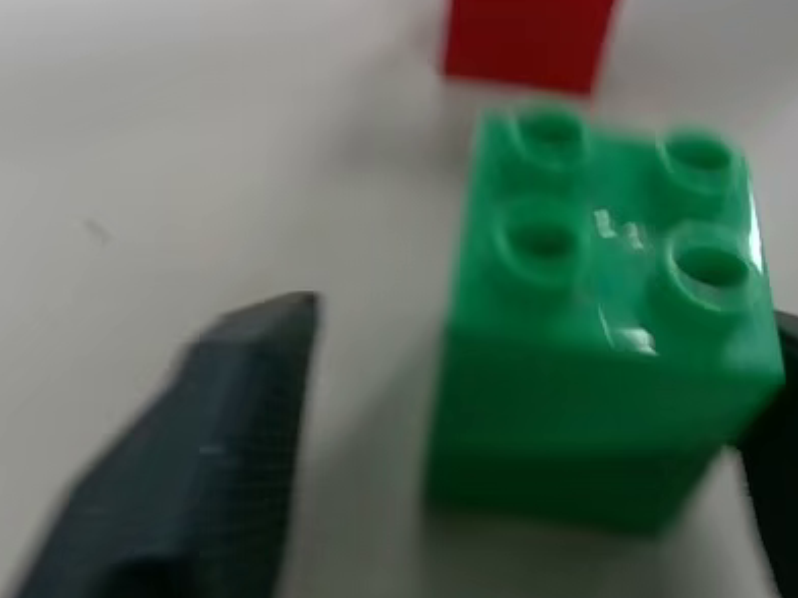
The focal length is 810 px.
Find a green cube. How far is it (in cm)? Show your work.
Location: (601, 320)
Opposite edges: (451, 301), (781, 349)
Apparent span = sqrt((781 - 451)**2 + (349 - 301)**2) = 333 px
True span ~ 3.3 cm
Depth = focal length * true span / apparent span = 810 * 3.3 / 333 = 8.0 cm
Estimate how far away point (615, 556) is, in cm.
10.0
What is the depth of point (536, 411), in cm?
8.5
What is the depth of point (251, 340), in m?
0.082
